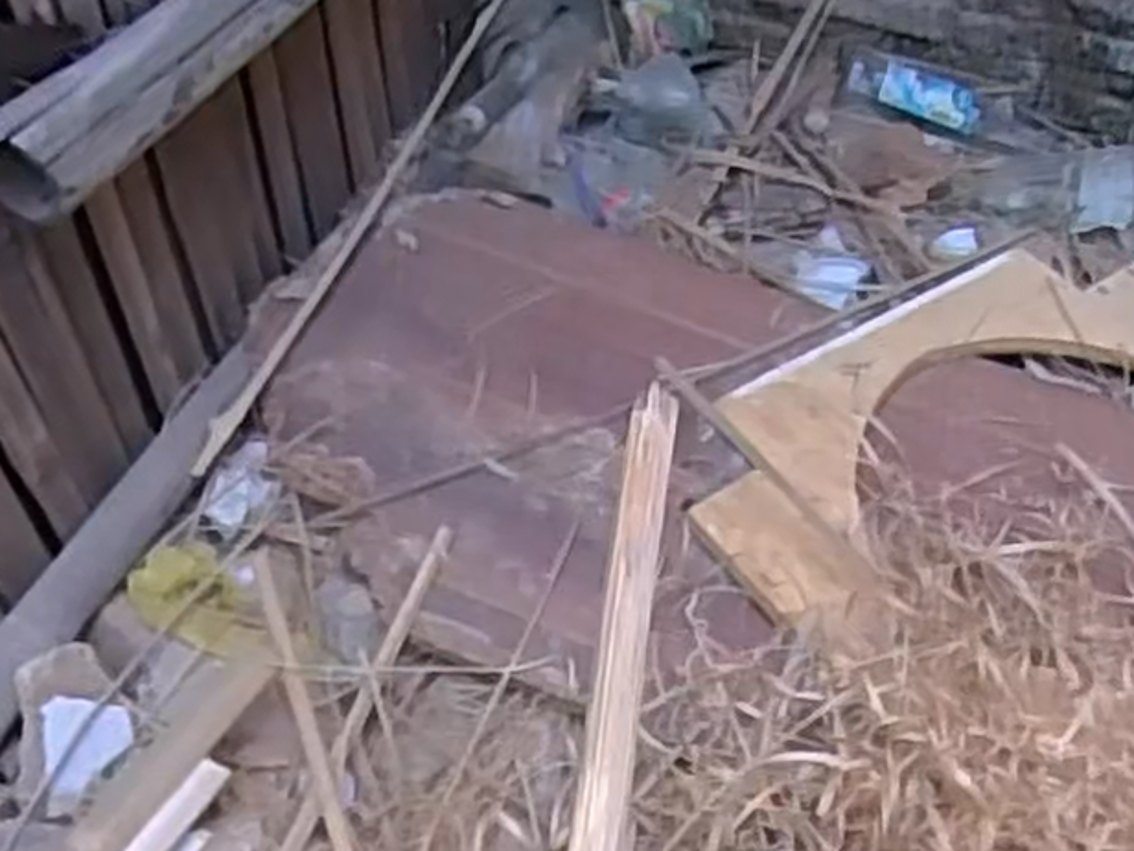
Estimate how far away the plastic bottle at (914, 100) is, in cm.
139.0
